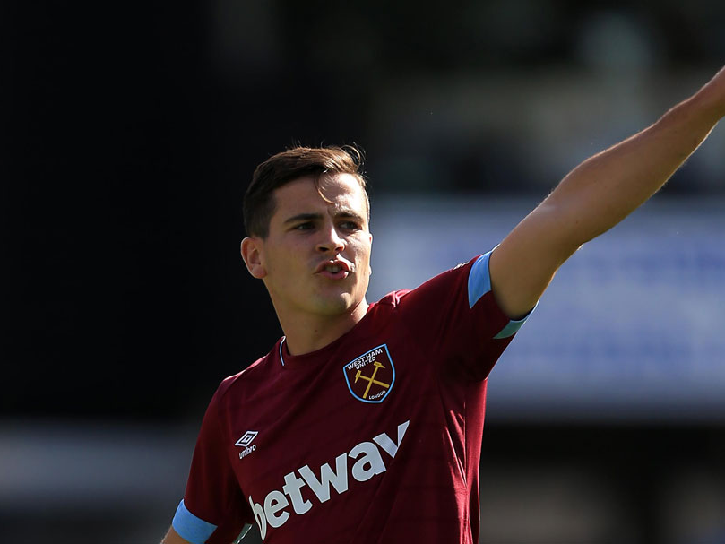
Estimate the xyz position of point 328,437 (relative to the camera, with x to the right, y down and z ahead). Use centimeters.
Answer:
(-11, 51, 791)

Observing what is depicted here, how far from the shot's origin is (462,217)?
2574 cm

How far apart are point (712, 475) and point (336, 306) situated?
2148cm

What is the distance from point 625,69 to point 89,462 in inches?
299

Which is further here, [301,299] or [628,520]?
[628,520]

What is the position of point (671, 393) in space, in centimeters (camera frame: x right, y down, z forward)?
(307, 121, 2537)

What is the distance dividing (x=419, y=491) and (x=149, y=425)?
19.4m

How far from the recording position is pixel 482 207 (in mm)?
26002

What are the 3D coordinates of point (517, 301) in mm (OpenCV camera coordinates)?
(444, 85, 7317)

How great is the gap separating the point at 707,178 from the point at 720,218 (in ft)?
6.10

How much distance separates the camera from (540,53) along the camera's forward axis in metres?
30.6

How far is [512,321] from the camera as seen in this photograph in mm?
7407

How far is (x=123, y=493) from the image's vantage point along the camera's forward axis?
28511 mm

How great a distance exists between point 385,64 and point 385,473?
75.1ft

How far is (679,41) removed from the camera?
2996cm

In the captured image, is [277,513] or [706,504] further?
[706,504]

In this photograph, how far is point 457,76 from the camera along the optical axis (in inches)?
1218

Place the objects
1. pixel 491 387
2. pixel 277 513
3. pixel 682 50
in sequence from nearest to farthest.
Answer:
pixel 277 513, pixel 491 387, pixel 682 50

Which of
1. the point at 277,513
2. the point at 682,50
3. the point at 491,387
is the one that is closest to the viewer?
the point at 277,513

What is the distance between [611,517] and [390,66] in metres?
5.92

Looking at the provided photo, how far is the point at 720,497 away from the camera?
29.6 meters

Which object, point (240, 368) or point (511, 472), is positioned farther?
point (511, 472)

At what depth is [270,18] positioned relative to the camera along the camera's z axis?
29.4m
